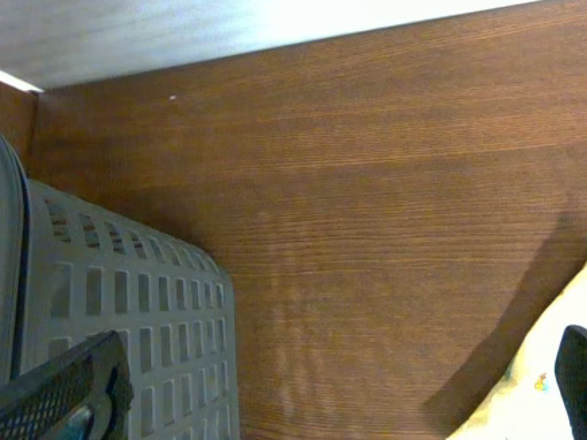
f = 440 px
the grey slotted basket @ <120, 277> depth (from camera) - 0.292 m
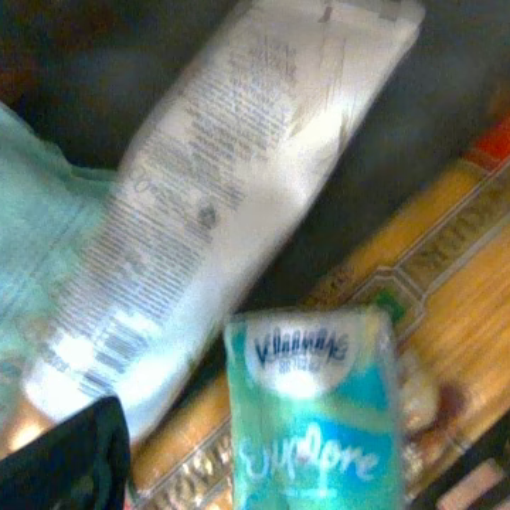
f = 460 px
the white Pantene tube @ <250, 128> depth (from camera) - 0.169 m
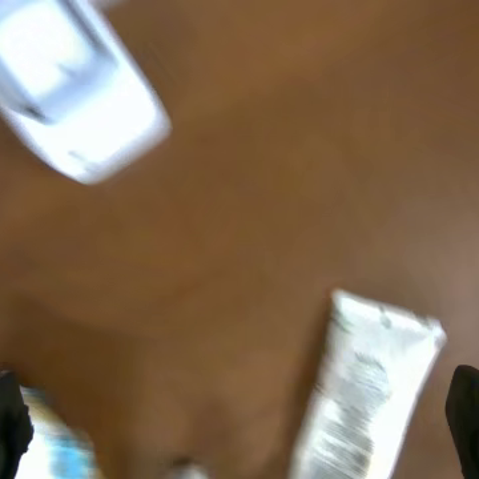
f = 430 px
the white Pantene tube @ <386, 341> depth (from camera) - 0.302 m
